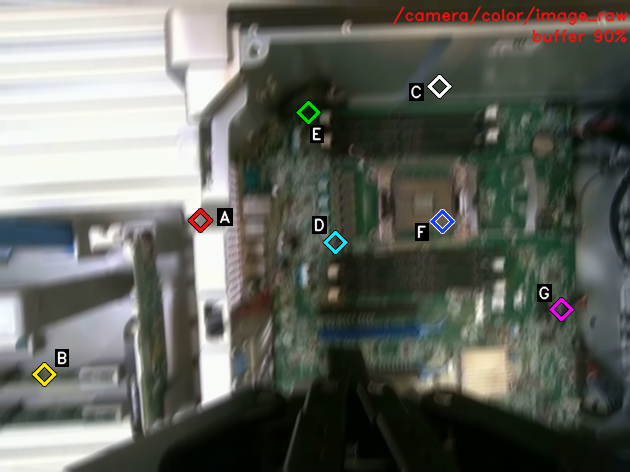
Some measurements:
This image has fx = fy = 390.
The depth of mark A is 21.2 centimetres.
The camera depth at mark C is 31.6 centimetres.
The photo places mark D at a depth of 35.8 centimetres.
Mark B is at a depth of 37.4 centimetres.
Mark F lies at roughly 35.5 centimetres from the camera.
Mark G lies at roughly 35.7 centimetres from the camera.
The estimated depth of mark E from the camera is 35.4 centimetres.
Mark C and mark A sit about 22.7 centimetres from each other.
